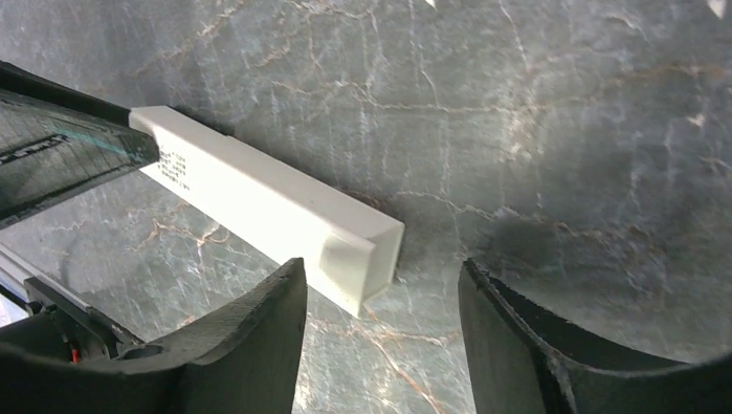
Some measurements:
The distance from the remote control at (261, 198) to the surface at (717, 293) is 145 mm.
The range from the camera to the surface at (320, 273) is 161 mm.
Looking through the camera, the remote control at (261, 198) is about 173 mm away.
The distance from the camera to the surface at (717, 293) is 107 mm.
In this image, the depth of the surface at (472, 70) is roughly 132 mm.
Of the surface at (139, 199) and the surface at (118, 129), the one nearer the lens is the surface at (118, 129).
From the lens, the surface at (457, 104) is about 138 mm away.
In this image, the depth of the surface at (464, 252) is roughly 150 mm.
